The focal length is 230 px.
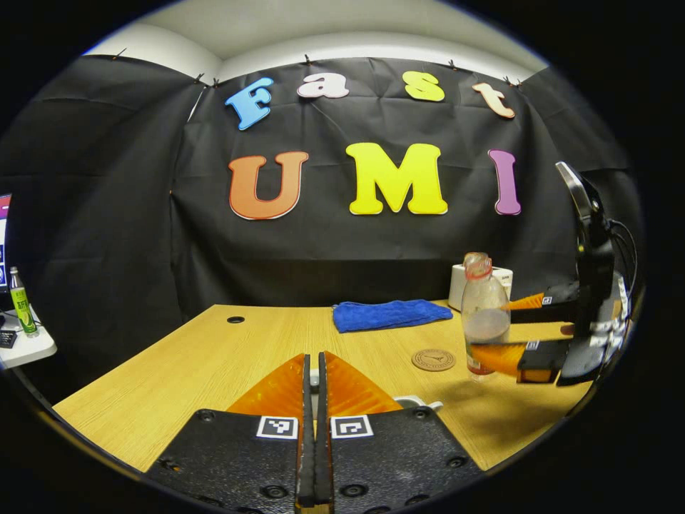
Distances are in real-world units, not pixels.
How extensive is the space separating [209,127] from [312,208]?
661 mm

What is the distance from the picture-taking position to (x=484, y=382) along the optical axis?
28.0 centimetres

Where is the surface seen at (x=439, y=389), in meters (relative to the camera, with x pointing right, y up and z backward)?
(0.166, -0.239, -0.287)

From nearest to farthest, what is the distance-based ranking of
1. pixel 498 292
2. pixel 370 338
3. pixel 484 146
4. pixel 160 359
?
pixel 498 292 < pixel 160 359 < pixel 370 338 < pixel 484 146

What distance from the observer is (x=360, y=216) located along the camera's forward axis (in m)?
0.75

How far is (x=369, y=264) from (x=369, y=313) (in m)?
0.19

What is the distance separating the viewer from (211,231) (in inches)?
28.95

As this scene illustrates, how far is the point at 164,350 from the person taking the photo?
13.05 inches

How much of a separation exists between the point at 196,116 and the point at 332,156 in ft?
2.36

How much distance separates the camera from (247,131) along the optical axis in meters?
0.76

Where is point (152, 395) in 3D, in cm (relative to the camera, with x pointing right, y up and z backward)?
(-27.8, -24.1, -18.8)

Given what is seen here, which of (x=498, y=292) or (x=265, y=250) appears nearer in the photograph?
(x=498, y=292)

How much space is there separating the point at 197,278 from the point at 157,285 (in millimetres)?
172

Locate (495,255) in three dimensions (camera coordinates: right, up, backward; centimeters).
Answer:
(58.7, 0.8, -73.0)

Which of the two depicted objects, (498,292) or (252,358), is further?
(252,358)

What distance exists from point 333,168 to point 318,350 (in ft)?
2.14

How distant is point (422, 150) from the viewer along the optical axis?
2.363 feet

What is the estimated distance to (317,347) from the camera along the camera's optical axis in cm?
45.2

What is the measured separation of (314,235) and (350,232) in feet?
0.40

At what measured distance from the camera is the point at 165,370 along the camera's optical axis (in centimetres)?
26.6

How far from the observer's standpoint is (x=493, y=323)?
7.80 inches

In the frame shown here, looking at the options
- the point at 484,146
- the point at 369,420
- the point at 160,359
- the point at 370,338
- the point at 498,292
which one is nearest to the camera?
the point at 369,420

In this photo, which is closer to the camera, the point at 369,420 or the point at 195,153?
the point at 369,420
